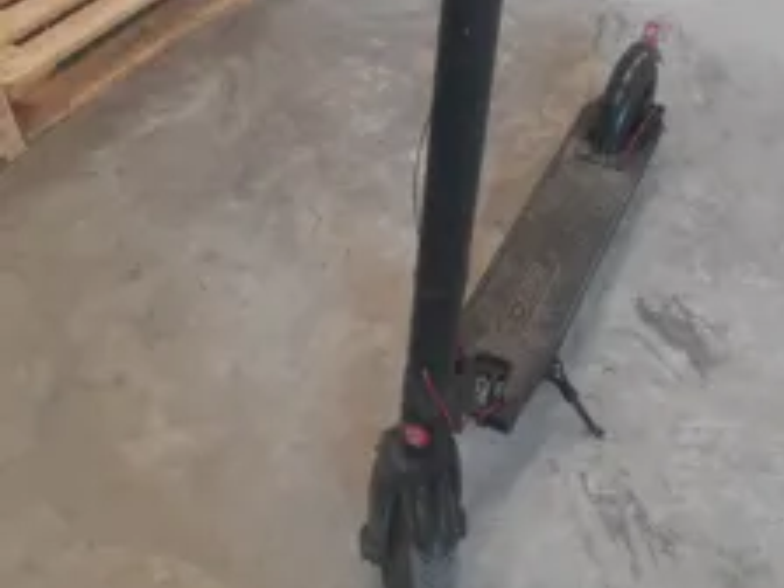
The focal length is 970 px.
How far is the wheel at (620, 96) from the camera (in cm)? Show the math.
Endpoints: (654, 42), (601, 154)
True size ≈ 22.2 cm
Size in the image = √((654 − 601)² + (154 − 42)²) = 124 px
Depth = focal length × true size / size in the image = 970 × 22.2 / 124 = 173.7 cm
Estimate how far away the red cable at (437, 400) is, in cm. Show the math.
Endpoints: (421, 370), (455, 431)
True size ≈ 7.5 cm
Size in the image = √((455 − 421)² + (431 − 370)²) = 70 px
Depth = focal length × true size / size in the image = 970 × 7.5 / 70 = 103.9 cm
